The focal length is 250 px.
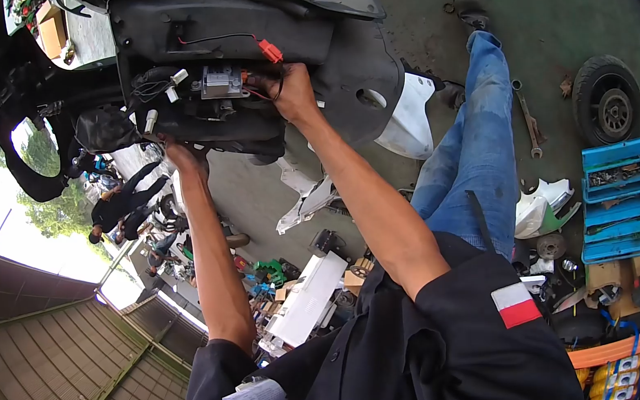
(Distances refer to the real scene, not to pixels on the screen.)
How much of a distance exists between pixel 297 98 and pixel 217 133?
22.4 centimetres

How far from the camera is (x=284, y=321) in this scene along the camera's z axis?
80.05 inches

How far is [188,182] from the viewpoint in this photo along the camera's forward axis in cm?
38.5

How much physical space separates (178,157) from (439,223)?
0.486m

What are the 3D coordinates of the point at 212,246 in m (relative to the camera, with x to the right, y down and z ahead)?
(-0.170, 0.073, 0.366)

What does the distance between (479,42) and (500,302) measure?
0.822 m

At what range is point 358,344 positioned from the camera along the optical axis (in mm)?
214

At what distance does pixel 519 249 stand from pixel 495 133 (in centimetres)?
114.5

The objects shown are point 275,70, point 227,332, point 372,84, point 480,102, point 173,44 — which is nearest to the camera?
point 173,44

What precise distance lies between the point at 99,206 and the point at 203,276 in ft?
11.375

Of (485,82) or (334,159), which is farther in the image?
(485,82)

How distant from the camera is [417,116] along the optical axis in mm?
560

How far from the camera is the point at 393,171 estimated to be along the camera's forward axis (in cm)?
139.2

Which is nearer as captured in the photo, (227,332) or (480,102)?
(227,332)

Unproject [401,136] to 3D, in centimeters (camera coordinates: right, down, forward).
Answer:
(20.5, -16.1, 59.6)

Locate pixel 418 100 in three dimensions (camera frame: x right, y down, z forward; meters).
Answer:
(0.234, -0.239, 0.534)

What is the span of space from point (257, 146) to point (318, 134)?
0.881 ft

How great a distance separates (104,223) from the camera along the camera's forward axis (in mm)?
2494

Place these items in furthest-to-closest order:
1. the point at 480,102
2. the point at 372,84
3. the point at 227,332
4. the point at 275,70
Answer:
the point at 480,102
the point at 372,84
the point at 275,70
the point at 227,332

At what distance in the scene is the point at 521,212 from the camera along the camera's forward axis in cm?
97.1

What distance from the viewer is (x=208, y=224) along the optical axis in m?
0.379

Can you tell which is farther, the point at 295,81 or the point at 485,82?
the point at 485,82

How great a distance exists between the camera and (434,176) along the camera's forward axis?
674 mm
